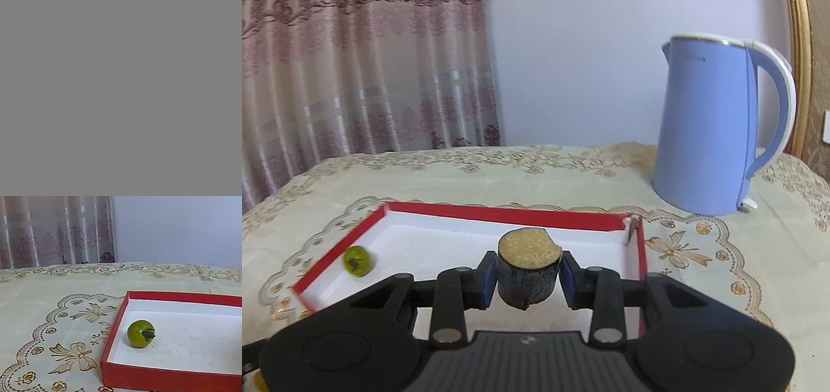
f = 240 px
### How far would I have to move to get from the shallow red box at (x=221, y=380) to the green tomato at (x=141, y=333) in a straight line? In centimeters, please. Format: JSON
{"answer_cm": 11.2}

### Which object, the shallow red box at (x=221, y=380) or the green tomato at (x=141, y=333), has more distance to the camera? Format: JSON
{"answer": "green tomato"}

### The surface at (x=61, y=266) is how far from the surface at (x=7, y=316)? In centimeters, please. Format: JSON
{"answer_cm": 30.3}

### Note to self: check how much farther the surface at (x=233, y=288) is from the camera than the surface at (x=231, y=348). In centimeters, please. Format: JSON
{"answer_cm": 20.3}

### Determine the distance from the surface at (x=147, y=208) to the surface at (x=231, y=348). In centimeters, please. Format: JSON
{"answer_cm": 109.5}

